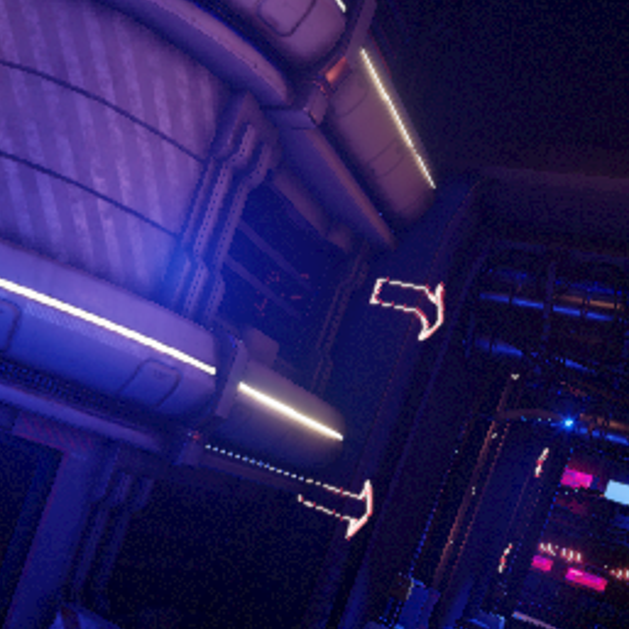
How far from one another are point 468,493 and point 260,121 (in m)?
15.5

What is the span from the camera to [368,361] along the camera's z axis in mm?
14681

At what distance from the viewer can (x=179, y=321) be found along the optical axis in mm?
9321

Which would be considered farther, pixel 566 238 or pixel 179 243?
pixel 566 238

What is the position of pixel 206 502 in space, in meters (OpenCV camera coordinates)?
(-1.83, 3.20, 12.92)

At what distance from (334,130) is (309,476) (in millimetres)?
5929

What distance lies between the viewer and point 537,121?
48.4 ft

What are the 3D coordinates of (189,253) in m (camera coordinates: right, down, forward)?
(-1.66, -0.75, 10.25)

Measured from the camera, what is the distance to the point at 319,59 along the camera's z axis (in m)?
10.7

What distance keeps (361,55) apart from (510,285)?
8010 mm

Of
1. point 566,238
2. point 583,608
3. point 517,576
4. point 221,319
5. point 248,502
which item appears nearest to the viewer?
point 221,319

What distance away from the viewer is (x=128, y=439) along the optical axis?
9.13 m

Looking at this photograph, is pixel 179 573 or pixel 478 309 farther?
pixel 478 309

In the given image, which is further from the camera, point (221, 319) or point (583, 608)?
point (583, 608)

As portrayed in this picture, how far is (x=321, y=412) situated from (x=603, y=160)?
5.73 metres

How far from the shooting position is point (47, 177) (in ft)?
29.6

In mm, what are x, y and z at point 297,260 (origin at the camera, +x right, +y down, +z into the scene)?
(-405, -829, 13860)

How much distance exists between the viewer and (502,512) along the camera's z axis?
29757 mm

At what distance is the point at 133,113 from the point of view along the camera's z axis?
9.61 m

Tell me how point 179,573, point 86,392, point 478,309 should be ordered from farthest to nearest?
point 478,309
point 179,573
point 86,392

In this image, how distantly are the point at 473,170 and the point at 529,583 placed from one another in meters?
51.7

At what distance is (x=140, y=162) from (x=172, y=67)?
3.91 feet

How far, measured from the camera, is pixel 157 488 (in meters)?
11.5
